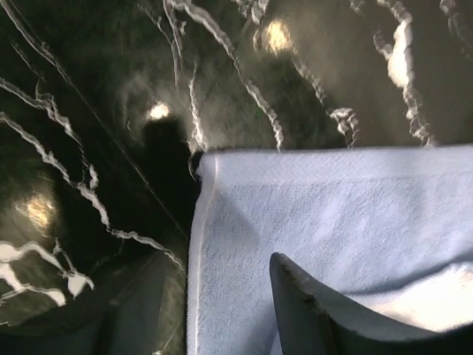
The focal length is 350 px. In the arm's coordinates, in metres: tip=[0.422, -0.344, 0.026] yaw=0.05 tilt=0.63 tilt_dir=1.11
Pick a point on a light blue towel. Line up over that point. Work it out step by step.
Light blue towel: at (374, 220)
Where the gripper would land: (210, 252)
Error right in the picture ~ 0.091 m
Error up in the picture ~ 0.005 m
Picture right, in the arm's axes = (cos(yaw), sin(yaw)) = (cos(0.05), sin(0.05)) = (0.999, 0.050)
Picture up, in the arm's axes = (-sin(yaw), cos(yaw)) = (-0.050, 0.999)
Move = error right * picture right + error up * picture up = 0.091 * (0.999, 0.050) + 0.005 * (-0.050, 0.999) = (0.091, 0.010) m
New position = tip + move = (0.422, -0.344) + (0.091, 0.010) = (0.513, -0.334) m
Length of the move = sqrt(0.091**2 + 0.010**2) = 0.092 m
Already lined up (within 0.02 m)? 0.092 >= 0.02, so no
